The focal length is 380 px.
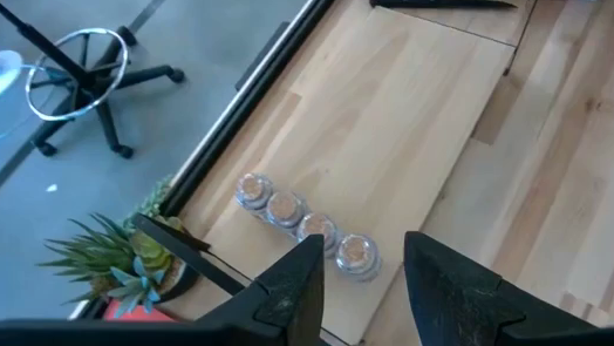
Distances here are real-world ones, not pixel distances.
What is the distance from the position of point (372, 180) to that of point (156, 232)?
0.765 ft

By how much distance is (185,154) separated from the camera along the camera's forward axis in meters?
1.54

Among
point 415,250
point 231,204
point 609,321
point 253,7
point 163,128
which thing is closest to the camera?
point 415,250

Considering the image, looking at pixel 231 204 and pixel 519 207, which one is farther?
pixel 231 204

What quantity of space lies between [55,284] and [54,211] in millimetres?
305

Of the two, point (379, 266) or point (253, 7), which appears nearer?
point (379, 266)

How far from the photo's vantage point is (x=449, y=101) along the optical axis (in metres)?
0.45

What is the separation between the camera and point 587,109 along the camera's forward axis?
1.483 ft

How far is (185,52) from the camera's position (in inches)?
69.95

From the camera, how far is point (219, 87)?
5.394 feet

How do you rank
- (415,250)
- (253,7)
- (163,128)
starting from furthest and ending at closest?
1. (253,7)
2. (163,128)
3. (415,250)

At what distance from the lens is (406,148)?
0.44 m

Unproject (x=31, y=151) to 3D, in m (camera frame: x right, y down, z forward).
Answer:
(-1.225, -0.093, 1.743)

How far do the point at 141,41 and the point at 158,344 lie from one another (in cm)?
209.8

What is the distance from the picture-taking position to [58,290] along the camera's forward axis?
143.1cm

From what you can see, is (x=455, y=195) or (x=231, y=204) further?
(x=231, y=204)

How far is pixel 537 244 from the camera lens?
15.87 inches

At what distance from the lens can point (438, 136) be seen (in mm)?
434

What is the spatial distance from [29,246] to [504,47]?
1780 millimetres

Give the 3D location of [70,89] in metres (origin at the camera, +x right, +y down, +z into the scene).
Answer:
(-0.982, -0.346, 1.635)

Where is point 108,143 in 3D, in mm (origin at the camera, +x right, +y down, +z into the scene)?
(-795, -117, 1565)

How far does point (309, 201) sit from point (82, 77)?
153.6 cm

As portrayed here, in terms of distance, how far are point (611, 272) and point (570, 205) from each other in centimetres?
7.9
